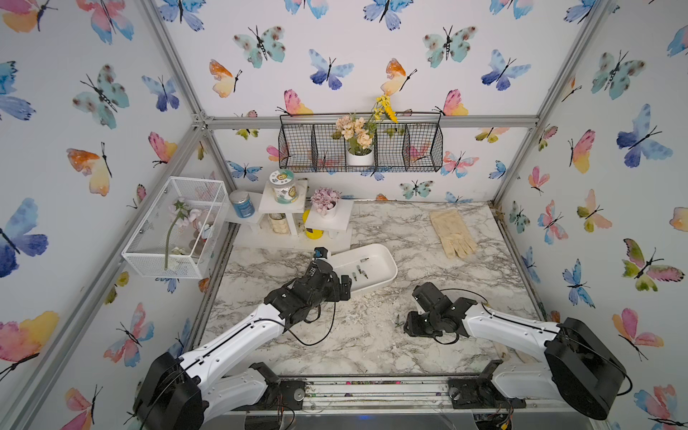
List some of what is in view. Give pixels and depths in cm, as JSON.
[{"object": "white pot with flowers", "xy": [359, 132], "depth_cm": 82.6}, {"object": "blue tin can", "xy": [241, 200], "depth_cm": 90.9}, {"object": "green lidded jar", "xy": [285, 191], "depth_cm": 86.6}, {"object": "yellow round object", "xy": [313, 234], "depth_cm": 105.6}, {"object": "beige jar under shelf", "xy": [278, 221], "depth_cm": 104.9}, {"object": "beige work glove", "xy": [449, 224], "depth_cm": 115.4}]
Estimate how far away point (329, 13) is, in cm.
74.0
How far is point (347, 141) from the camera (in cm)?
82.7
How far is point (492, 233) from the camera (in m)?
1.135
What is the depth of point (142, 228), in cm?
63.4
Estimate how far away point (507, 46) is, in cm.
79.7
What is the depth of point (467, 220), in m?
1.164
